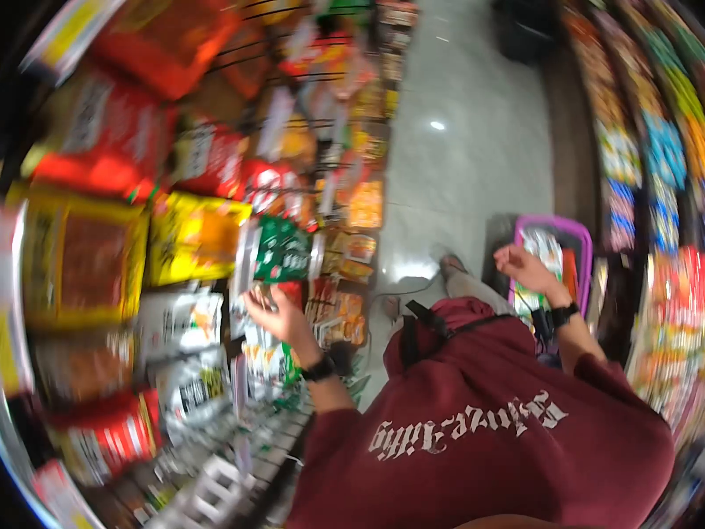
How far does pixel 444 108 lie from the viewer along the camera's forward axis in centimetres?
128.7

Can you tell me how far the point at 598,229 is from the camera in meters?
0.78

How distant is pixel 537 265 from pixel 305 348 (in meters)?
0.46

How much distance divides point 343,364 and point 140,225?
431 millimetres

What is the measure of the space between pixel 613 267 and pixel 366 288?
45.62 inches

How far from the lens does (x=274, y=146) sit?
34.6 centimetres

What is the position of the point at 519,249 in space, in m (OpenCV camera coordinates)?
(0.342, -0.030, 0.481)

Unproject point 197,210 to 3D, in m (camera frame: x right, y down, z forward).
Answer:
(-0.308, -0.105, 0.464)

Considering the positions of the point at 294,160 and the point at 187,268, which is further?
the point at 294,160

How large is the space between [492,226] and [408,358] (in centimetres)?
108.6

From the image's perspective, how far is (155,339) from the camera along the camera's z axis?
0.41m

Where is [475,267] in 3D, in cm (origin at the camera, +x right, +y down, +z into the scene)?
(65.0, 1.8, 132.7)

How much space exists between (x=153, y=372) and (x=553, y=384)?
2.070ft

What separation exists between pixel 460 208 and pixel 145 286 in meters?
1.44

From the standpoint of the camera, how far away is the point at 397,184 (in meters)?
1.44

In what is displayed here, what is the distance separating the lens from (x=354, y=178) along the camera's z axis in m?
1.07

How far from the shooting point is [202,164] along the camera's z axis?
1.567 feet

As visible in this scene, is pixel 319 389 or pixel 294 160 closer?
pixel 319 389

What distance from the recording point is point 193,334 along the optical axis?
506mm

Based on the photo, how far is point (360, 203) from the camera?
1281mm
